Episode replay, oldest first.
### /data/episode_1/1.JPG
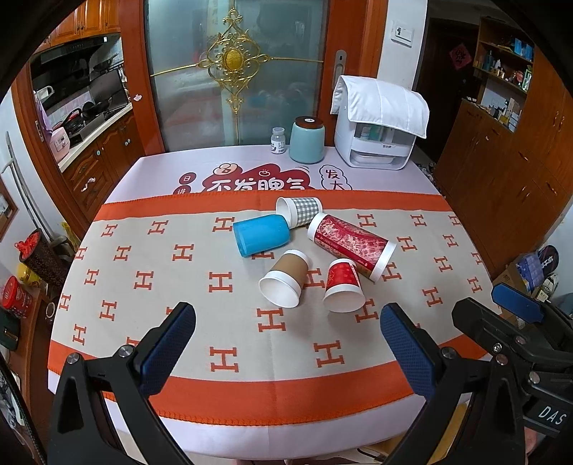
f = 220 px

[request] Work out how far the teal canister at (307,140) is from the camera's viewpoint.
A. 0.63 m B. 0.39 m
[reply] A
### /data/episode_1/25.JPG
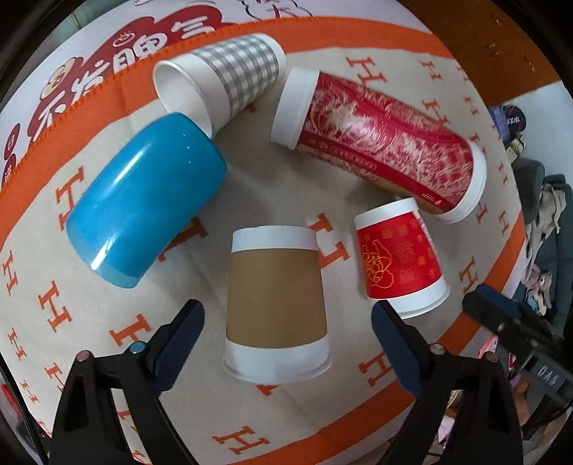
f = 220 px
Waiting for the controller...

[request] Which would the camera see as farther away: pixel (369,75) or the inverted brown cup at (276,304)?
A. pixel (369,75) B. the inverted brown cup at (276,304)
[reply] A
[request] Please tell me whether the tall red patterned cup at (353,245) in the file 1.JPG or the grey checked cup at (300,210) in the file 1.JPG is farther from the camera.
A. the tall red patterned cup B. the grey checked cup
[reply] B
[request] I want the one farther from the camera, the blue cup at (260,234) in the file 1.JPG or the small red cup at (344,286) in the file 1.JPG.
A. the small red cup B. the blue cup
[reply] B
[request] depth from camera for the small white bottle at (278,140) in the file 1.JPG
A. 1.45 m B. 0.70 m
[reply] B
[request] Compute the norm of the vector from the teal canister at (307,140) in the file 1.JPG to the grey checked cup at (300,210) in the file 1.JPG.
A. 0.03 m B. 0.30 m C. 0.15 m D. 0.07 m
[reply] B
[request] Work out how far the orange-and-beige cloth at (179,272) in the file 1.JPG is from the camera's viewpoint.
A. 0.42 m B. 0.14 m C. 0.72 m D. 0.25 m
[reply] A
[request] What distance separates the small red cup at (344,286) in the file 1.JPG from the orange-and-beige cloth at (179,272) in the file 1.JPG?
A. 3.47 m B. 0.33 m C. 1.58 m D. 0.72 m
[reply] B
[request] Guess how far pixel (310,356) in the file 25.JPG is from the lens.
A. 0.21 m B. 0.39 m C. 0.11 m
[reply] C
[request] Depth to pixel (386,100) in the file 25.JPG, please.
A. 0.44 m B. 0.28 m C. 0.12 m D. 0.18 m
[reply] C
